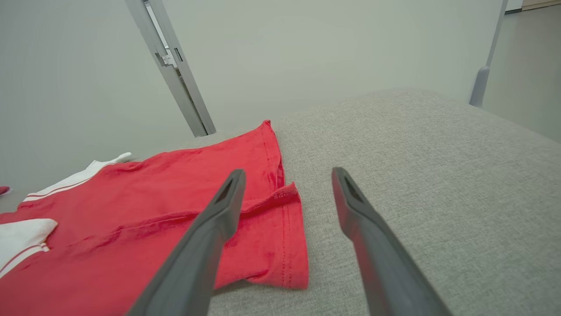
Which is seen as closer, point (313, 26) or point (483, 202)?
point (483, 202)

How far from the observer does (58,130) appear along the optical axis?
639 mm

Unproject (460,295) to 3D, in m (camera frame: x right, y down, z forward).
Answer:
(0.116, 0.090, 0.134)

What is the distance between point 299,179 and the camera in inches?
9.55

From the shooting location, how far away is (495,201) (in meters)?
0.180

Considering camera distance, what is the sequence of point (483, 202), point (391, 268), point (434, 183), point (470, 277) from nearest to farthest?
point (391, 268), point (470, 277), point (483, 202), point (434, 183)

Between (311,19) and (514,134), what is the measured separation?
0.517 metres

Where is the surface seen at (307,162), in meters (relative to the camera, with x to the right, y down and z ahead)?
(0.033, 0.007, 0.266)

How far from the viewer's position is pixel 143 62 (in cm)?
57.9

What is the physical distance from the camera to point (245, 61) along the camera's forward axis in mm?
614

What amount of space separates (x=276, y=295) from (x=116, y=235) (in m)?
0.168

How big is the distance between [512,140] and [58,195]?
2.029 feet

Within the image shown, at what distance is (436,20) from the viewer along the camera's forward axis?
61.7cm

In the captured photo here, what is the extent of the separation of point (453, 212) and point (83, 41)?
0.818m

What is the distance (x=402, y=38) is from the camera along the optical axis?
634 mm

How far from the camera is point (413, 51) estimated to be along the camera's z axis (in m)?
0.659

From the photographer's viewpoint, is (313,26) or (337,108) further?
(313,26)

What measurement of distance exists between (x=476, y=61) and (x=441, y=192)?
31.41 inches

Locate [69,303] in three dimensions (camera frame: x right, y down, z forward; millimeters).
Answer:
(-170, 118, 164)

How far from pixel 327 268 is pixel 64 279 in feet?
0.756

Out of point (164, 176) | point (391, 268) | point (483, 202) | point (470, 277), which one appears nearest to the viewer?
point (391, 268)

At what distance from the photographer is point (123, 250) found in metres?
0.196
